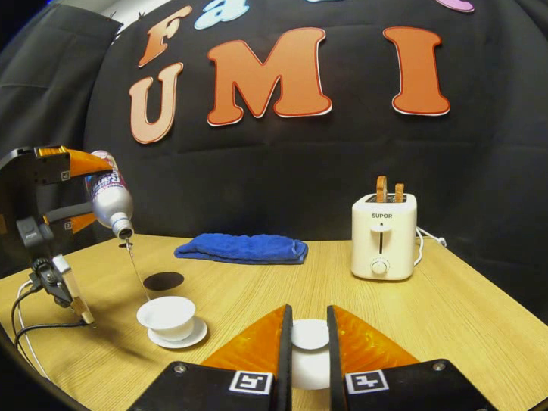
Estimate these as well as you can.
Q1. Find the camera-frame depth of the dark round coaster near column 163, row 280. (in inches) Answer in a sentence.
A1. The camera sees the dark round coaster near column 163, row 280 at a depth of 19.5 in.

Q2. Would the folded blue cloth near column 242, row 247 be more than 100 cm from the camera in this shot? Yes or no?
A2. no

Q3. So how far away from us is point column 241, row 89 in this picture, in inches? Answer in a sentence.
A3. Relative to the camera, point column 241, row 89 sits at a depth of 25.1 in.

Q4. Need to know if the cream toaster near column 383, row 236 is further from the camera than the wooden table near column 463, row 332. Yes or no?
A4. yes

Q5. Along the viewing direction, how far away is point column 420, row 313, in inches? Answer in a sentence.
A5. Seen from the camera, point column 420, row 313 lies at a depth of 10.8 in.

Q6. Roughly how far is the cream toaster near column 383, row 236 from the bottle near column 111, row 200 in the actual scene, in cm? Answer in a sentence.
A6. The distance separating the cream toaster near column 383, row 236 and the bottle near column 111, row 200 is roughly 43.3 cm.

